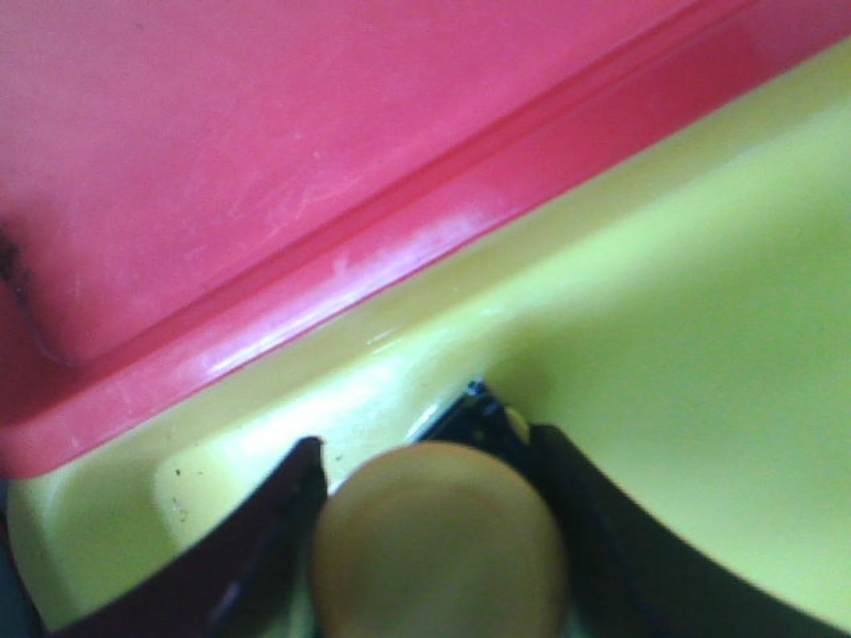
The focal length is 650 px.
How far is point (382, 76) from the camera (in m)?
0.173
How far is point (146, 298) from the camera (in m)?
0.193
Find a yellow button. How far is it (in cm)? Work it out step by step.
Location: (439, 544)
Edge pixels: (314, 540), (561, 540)
Apparent span = 561 − 314 = 247 px
Actual span ≈ 3.5 cm
Distance from the camera = focal length × actual span / apparent span = 650 × 3.5 / 247 = 9.2 cm
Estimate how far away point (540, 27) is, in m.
0.162
